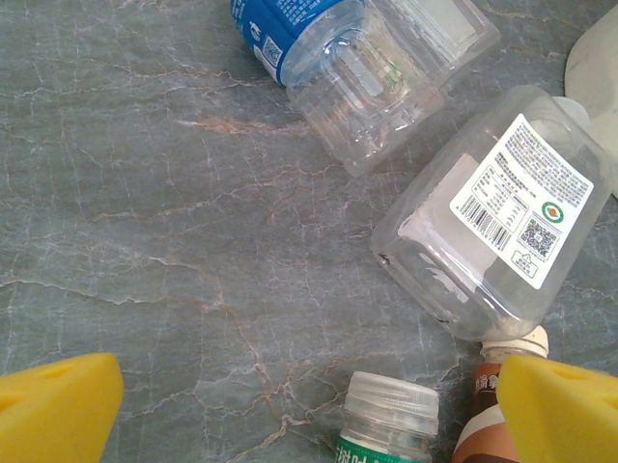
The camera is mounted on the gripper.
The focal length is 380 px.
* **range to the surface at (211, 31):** 23.3 centimetres
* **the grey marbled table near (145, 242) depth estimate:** 18.8 centimetres
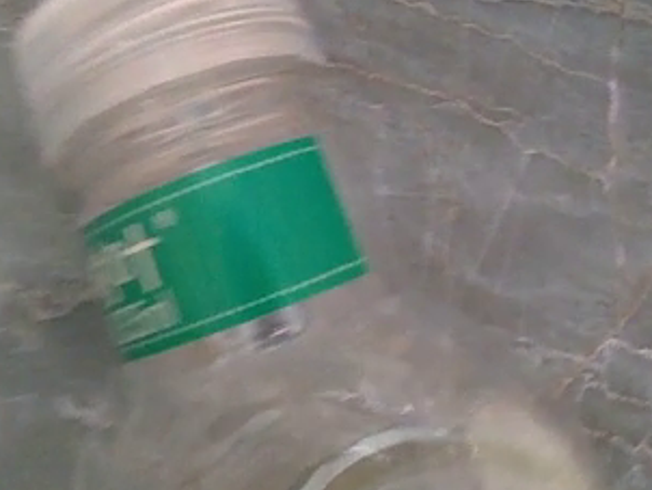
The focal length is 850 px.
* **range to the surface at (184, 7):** 10.3 centimetres
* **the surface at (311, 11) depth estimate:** 15.7 centimetres
